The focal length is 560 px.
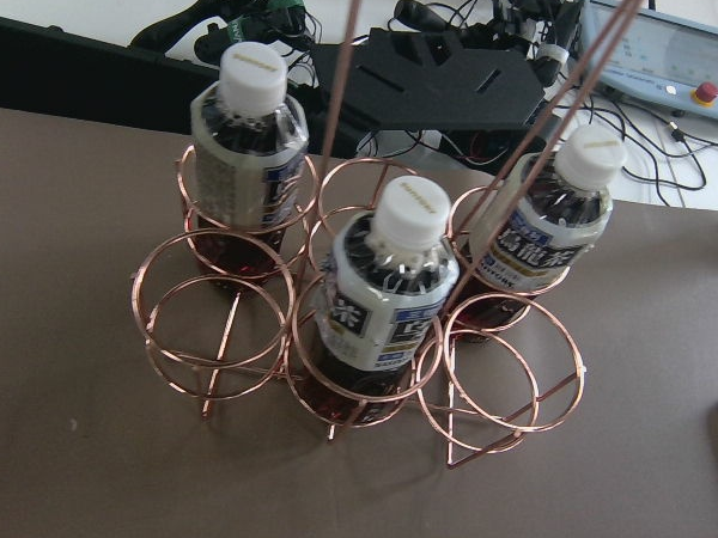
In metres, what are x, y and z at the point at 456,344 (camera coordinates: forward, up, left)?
(0.458, -0.063, -0.080)

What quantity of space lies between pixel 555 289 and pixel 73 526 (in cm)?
41.7

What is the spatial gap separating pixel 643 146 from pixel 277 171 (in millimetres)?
712

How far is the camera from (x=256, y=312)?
0.434 meters

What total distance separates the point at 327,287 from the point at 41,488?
226mm

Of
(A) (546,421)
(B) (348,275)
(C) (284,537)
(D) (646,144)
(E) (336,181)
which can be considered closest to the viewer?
(B) (348,275)

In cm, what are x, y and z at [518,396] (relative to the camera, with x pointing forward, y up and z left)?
(44.6, -10.2, -12.8)

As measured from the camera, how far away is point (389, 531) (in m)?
0.373

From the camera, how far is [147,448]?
368 millimetres

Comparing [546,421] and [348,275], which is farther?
[546,421]

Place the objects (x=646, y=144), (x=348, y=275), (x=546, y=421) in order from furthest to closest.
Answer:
(x=646, y=144) → (x=546, y=421) → (x=348, y=275)

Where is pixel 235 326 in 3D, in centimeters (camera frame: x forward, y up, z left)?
(42.4, -4.4, 9.5)

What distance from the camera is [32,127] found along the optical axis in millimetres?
483

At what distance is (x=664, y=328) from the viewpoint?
512 millimetres

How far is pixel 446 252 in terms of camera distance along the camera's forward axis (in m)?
0.286

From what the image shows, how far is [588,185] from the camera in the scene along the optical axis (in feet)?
1.073

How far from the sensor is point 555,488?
0.412 meters

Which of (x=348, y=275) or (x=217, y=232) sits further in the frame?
(x=217, y=232)

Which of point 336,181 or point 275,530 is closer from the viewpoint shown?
point 275,530

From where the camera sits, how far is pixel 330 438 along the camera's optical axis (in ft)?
1.299

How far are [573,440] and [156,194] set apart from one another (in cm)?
39.6

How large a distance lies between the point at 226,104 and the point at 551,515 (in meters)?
0.354
